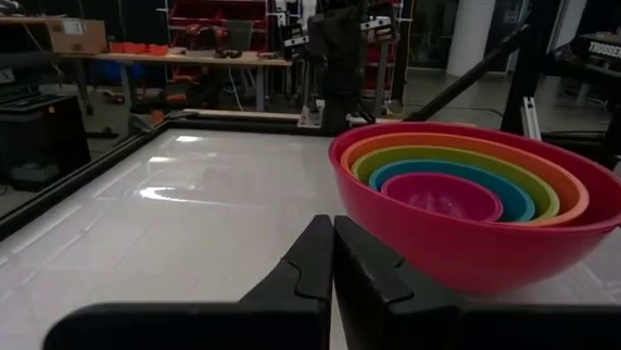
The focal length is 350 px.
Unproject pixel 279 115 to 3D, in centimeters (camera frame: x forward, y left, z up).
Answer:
(87.6, 7.8, 14.8)

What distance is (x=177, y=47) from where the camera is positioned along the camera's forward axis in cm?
294.6

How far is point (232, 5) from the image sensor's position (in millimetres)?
3613

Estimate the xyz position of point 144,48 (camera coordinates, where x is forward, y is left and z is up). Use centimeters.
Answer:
(278.9, 133.4, 101.8)

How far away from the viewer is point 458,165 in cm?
39.7

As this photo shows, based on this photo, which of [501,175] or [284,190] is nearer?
[501,175]

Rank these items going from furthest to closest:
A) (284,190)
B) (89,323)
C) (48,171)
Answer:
(48,171) → (284,190) → (89,323)

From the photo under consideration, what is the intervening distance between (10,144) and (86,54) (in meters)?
0.857

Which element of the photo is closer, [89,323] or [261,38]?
[89,323]

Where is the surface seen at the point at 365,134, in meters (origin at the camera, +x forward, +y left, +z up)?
(0.411, -0.064, 0.047)

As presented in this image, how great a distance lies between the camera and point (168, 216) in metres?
0.442

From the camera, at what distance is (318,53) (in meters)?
0.549

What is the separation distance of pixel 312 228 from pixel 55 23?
324.3 centimetres

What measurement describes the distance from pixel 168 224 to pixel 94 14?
4294 mm

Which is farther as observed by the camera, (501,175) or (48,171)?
(48,171)

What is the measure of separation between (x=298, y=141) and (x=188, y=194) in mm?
277

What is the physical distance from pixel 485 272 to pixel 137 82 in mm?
3680

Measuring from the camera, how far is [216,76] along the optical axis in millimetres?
2906

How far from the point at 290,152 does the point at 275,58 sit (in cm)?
226.0

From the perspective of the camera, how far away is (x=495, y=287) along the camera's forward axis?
0.899 feet

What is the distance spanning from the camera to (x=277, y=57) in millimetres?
2773

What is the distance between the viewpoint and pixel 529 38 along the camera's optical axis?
65.3cm

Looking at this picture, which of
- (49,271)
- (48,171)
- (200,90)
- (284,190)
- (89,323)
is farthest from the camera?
(200,90)
